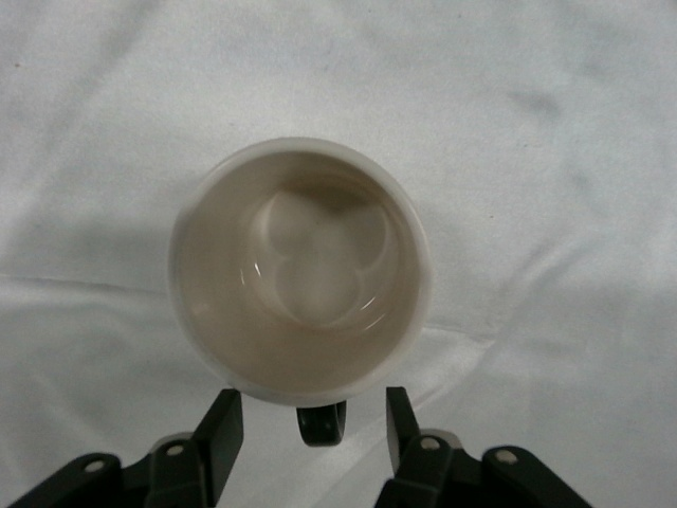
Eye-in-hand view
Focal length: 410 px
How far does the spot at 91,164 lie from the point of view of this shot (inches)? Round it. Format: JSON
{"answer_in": 9}
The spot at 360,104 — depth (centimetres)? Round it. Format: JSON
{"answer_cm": 22}
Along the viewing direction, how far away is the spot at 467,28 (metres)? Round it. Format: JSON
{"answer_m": 0.21}
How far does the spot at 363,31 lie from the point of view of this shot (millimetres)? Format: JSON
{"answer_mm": 214}
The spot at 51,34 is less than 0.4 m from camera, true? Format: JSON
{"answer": true}
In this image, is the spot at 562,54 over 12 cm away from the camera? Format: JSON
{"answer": true}
